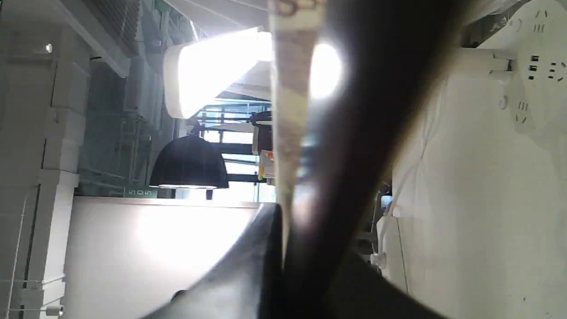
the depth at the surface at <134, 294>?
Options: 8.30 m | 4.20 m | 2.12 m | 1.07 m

4.20 m

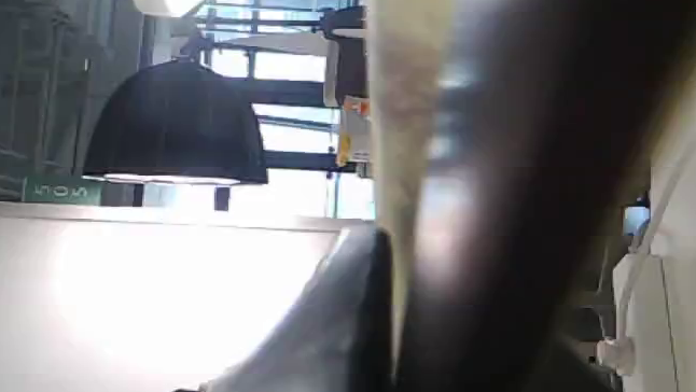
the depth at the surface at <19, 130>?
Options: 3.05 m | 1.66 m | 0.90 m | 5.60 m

5.60 m

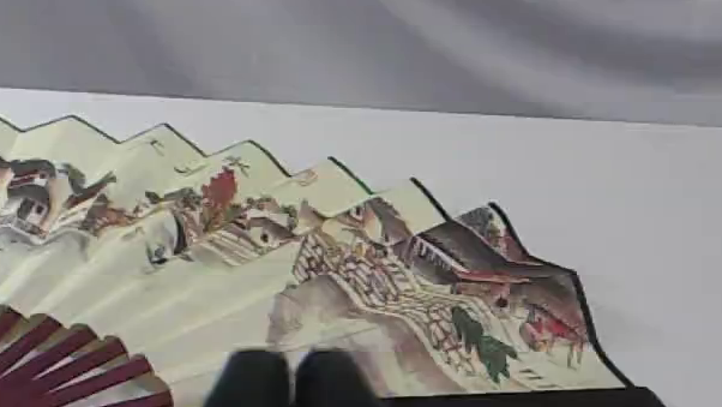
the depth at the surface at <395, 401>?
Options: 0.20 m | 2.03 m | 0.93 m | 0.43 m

0.43 m

